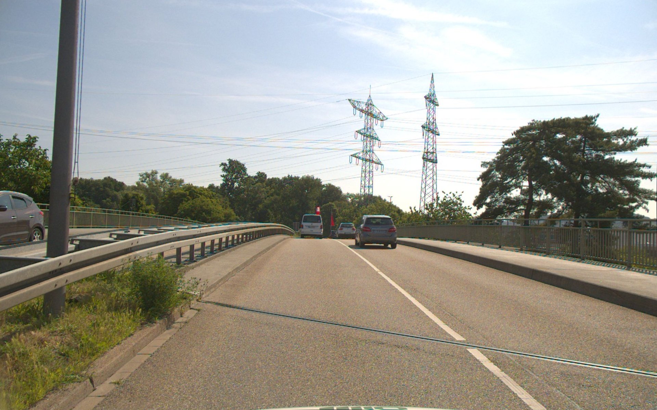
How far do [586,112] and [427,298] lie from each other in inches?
1243

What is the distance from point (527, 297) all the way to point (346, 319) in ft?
13.5

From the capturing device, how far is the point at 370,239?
83.5 ft

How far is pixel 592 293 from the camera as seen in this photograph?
10356mm

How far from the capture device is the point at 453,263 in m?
16.8

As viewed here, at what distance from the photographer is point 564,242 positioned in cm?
1847

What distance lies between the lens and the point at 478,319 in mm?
7666

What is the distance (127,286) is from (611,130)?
124 ft

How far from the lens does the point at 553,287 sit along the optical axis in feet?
36.9

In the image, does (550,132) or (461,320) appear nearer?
(461,320)

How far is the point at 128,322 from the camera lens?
581cm

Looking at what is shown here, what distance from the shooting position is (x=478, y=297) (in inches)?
385

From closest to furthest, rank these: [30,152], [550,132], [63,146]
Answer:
1. [63,146]
2. [30,152]
3. [550,132]

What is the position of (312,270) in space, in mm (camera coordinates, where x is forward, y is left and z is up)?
(13668, 538, -1627)

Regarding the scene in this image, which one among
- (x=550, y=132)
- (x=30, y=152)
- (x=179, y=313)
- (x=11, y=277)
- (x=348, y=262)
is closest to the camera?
(x=11, y=277)

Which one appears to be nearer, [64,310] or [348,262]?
[64,310]

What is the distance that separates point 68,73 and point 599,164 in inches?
1423

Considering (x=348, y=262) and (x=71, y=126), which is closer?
(x=71, y=126)

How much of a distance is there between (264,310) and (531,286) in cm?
617

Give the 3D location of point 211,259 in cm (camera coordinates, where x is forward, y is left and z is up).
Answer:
(1378, 305, -138)

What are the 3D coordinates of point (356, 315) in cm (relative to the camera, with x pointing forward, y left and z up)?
(771, -31, -151)

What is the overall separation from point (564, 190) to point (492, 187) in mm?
4453

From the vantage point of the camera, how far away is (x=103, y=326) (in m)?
5.40
